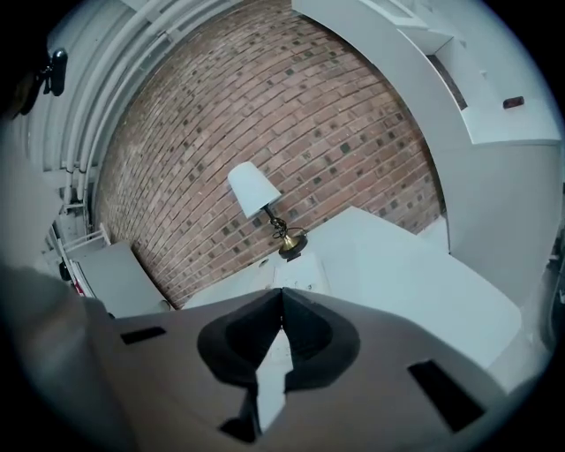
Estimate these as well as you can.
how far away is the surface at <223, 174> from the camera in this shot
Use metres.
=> 0.585 metres
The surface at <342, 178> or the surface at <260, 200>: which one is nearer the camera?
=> the surface at <260, 200>
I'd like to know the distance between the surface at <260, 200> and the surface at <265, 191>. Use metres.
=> 0.036 metres
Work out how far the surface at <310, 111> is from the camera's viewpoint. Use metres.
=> 0.471 metres
